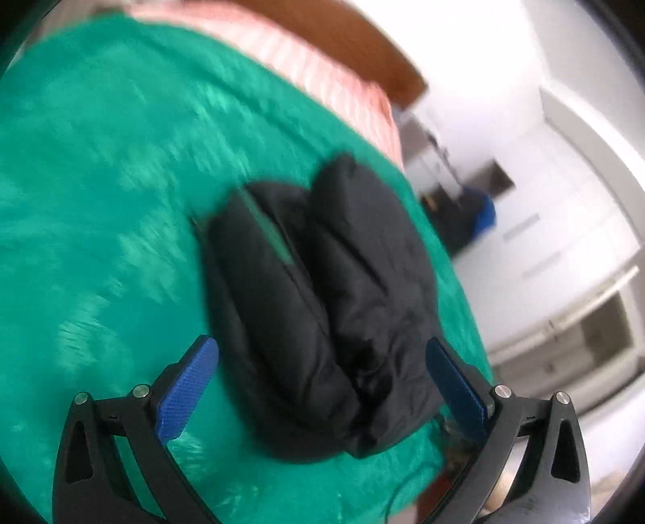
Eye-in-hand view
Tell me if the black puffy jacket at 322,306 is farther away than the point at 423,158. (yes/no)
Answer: no
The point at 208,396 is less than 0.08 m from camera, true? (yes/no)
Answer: no
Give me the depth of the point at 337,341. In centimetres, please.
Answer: 18.5 cm
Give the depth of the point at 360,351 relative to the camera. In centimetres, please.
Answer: 18.4 cm
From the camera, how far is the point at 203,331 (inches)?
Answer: 7.7 in
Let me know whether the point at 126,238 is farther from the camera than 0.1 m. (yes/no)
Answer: yes
